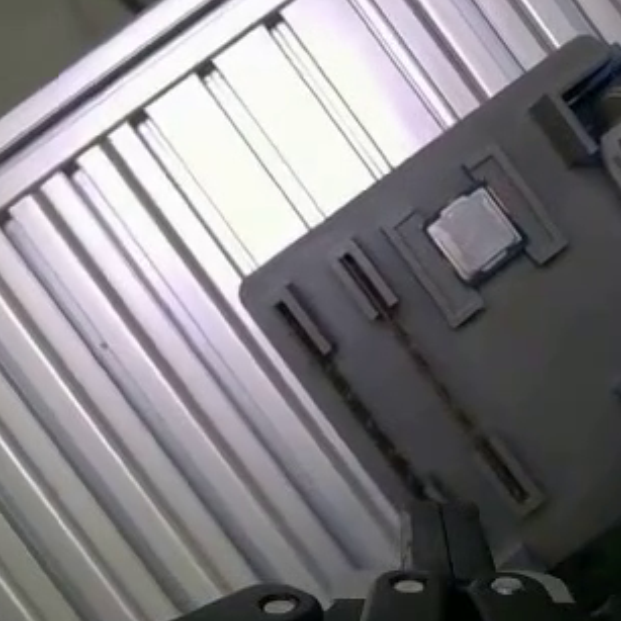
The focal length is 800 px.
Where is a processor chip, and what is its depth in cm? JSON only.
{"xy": [470, 231], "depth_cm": 35.9}
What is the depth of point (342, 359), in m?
0.37
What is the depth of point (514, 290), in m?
0.37
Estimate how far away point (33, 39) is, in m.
1.08
